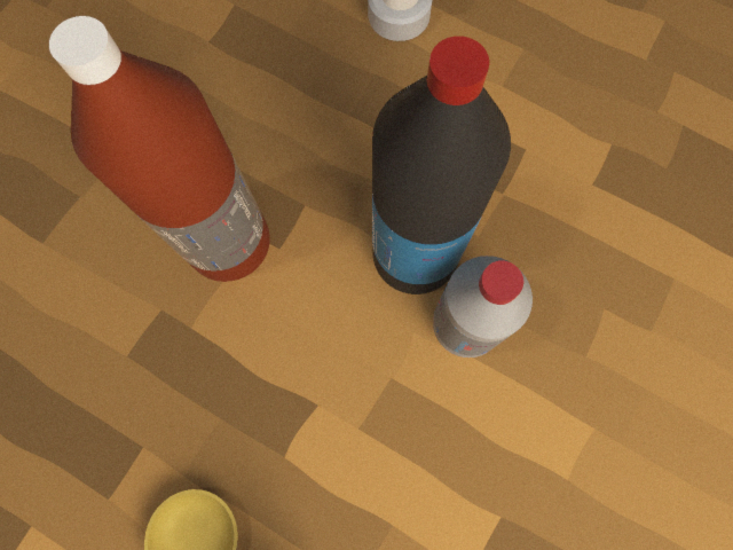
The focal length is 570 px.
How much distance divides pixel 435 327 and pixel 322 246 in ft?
0.47

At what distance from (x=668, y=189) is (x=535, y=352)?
0.755 ft

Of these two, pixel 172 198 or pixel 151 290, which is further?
pixel 151 290

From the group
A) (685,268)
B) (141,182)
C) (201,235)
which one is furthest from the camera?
(685,268)

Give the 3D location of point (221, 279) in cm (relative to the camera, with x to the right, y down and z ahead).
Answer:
(-14.5, 0.4, 56.9)

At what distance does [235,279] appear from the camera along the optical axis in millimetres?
575

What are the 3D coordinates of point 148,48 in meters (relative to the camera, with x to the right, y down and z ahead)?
(-0.251, -0.260, 0.656)

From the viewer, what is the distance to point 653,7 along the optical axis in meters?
0.66

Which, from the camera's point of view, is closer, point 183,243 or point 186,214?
point 186,214

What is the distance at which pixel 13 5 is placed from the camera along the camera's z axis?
67.4 cm

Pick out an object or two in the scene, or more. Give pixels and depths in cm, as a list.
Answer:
- bottle (481, 306): 43.0 cm

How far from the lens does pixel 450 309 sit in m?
0.45

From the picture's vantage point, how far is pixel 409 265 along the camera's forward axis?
0.48 metres

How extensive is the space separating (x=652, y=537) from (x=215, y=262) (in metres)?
0.46

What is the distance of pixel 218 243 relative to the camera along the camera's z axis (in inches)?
18.86

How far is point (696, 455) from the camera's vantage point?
529 millimetres

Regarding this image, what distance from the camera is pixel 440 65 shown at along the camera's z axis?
0.28 m

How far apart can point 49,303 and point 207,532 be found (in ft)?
0.91
